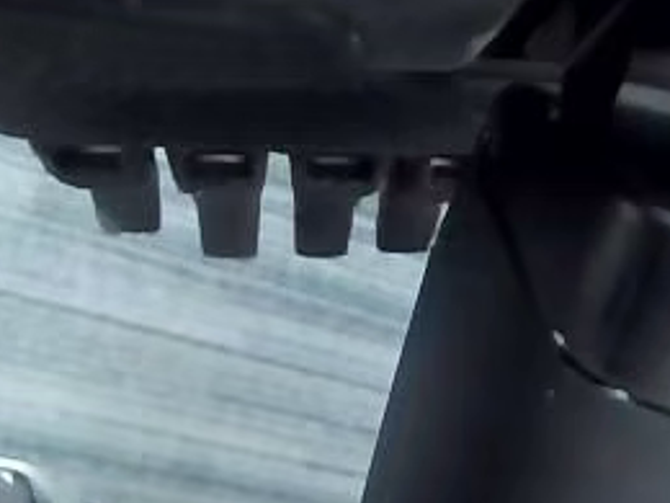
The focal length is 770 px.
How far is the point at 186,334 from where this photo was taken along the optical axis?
51.1cm

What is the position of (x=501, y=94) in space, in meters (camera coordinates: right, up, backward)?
(0.012, 0.011, -0.060)

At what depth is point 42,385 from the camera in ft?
1.53

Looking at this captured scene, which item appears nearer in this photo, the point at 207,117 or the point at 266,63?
the point at 266,63

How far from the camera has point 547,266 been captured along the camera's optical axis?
4.5 cm

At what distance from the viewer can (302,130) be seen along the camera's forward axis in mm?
89

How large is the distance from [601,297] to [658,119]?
0.01 meters

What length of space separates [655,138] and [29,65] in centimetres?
4.9

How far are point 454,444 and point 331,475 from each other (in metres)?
0.48

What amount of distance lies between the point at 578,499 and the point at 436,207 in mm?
90

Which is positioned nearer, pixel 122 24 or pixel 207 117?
pixel 122 24

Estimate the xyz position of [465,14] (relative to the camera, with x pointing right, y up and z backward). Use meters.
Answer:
(0.009, 0.016, -0.054)

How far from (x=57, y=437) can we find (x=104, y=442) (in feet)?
0.09

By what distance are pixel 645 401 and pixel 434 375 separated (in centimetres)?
1.5

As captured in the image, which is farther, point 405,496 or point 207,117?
point 207,117

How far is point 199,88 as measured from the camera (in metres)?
0.07

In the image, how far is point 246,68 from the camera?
0.212 feet

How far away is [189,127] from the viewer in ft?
0.29

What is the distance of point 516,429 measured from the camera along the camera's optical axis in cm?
4.5

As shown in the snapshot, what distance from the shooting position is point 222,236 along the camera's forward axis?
0.543 feet

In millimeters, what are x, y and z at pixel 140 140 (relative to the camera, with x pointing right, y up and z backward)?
(-23, 13, -94)
